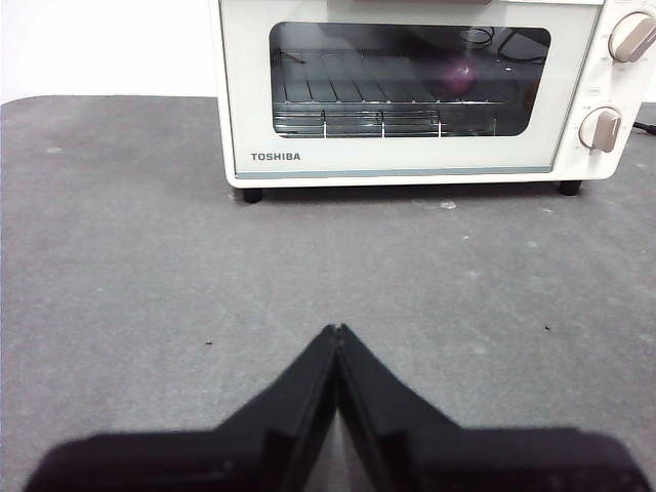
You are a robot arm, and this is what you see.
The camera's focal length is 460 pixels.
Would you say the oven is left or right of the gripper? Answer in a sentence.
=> Pretty sure it's right.
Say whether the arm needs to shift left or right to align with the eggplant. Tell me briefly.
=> Easy: right.
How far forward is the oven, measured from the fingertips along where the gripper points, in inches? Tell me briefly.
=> Something like 11.9 in.
